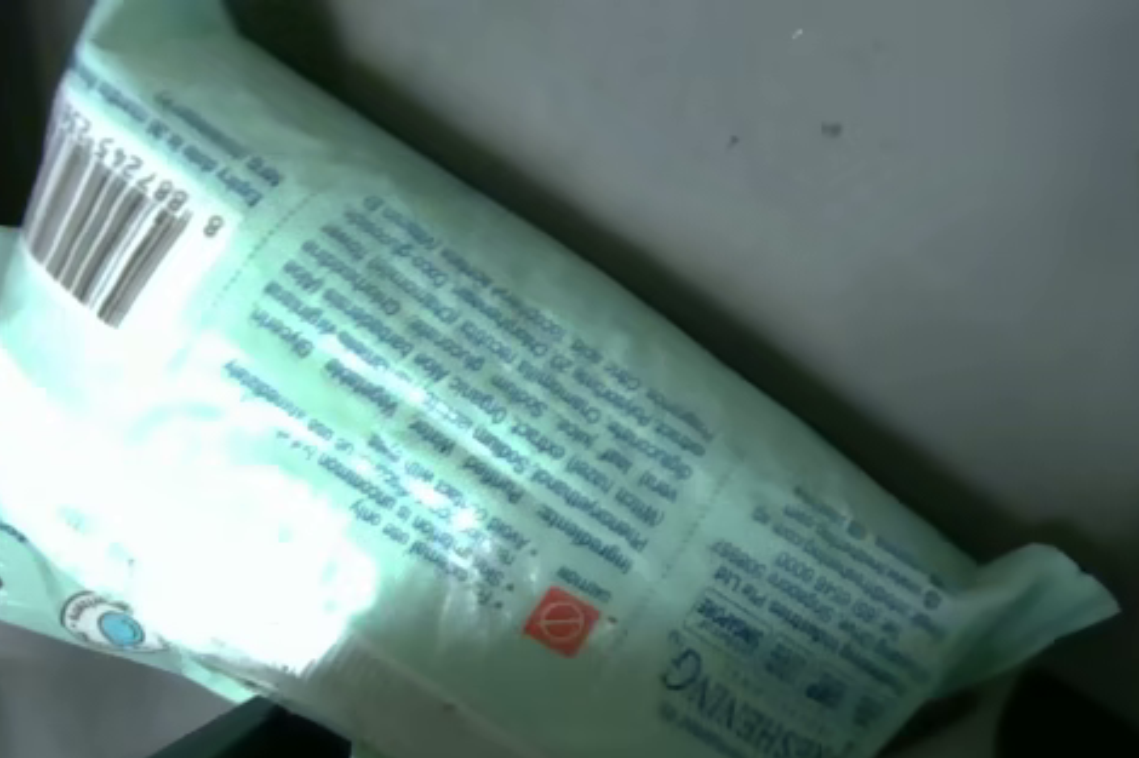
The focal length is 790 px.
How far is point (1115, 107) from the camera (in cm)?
8.0
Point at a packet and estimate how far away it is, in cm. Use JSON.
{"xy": [384, 485], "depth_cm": 7.4}
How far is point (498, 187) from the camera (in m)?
0.092
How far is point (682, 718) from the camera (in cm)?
7.7
